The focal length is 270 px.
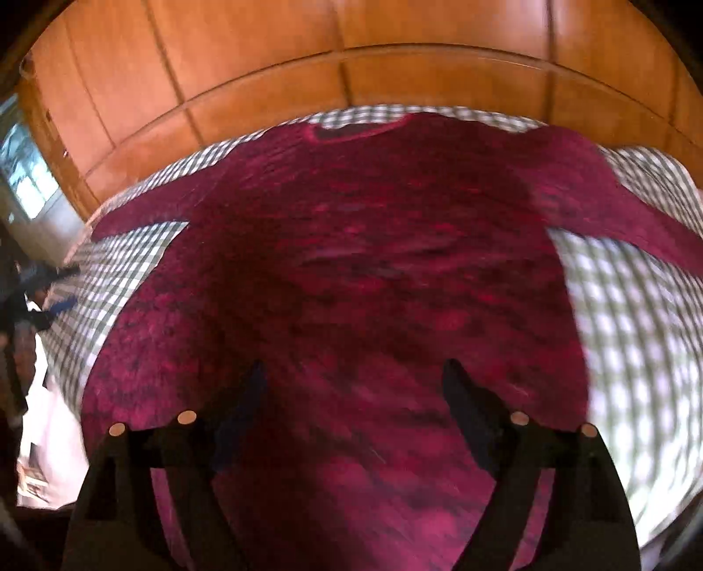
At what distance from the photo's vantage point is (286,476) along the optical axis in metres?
0.13

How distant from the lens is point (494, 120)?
0.32 meters

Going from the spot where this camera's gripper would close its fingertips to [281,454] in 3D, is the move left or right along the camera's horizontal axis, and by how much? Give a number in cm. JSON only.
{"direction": "left", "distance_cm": 4.2}

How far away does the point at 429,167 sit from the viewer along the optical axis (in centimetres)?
24.1

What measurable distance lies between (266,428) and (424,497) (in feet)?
0.33

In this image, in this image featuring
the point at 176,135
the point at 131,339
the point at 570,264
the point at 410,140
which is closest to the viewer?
the point at 570,264

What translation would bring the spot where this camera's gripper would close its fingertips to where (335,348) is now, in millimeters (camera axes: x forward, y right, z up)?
(42, -11, 4)

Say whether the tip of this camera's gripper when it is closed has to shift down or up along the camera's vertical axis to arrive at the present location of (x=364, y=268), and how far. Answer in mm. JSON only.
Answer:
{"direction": "up", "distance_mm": 58}

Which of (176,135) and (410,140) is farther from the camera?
(176,135)

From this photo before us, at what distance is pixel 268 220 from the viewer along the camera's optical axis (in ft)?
0.85

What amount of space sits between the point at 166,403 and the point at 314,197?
9.22 inches

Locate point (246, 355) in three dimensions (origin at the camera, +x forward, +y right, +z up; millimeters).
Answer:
(180, -74, -42)

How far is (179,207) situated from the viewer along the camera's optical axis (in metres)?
0.33

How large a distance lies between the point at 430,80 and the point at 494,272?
0.42 m

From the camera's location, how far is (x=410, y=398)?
0.14 metres

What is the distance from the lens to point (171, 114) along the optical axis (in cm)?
47.0

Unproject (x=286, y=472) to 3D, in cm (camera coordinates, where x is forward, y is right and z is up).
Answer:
(12.9, -3.7, -10.1)

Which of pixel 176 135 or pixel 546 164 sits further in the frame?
pixel 176 135

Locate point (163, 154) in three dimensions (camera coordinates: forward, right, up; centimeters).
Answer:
(57.1, -55.1, 41.9)

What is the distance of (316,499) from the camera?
0.385 feet

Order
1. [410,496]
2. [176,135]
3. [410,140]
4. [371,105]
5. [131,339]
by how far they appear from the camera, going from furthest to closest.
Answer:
[176,135]
[371,105]
[410,140]
[131,339]
[410,496]

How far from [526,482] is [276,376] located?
15.4 cm

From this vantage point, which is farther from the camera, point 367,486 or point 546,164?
point 546,164

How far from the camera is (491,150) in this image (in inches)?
9.41

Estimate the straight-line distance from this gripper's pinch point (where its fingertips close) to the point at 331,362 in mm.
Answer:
40

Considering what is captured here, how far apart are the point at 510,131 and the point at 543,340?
1.111ft

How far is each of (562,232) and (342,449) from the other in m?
0.25
